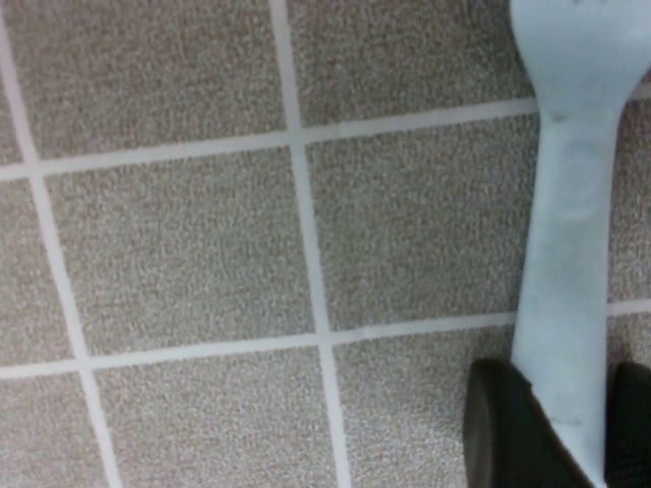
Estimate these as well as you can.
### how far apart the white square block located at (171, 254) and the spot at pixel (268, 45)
can't see any white square block

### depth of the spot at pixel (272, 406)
5.1in

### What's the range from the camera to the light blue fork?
4.5in

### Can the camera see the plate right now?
no

